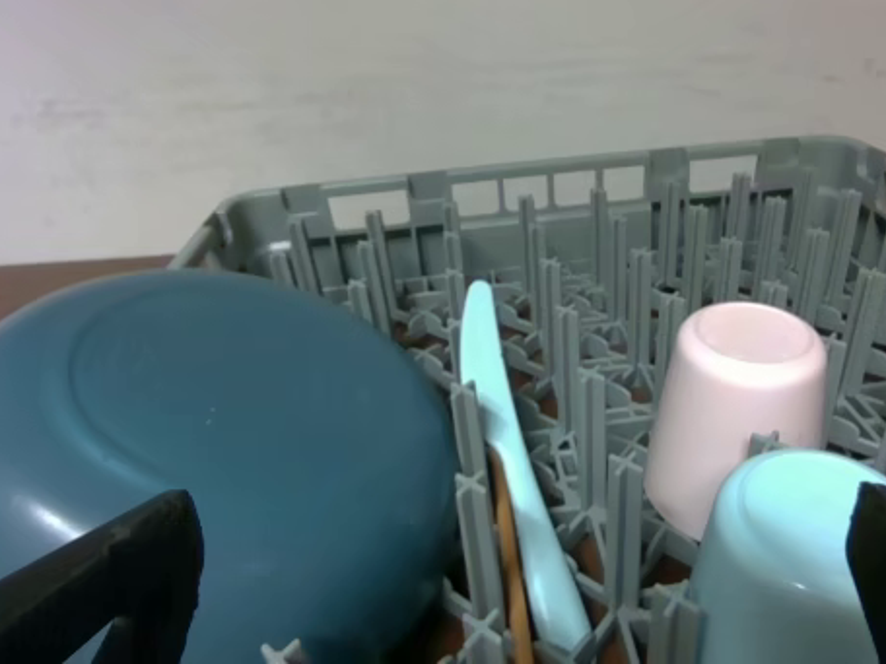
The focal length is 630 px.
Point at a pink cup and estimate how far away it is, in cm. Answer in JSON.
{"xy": [743, 383], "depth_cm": 23.1}
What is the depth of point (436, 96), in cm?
55.6
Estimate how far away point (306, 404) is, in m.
0.228
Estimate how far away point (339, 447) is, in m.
0.217
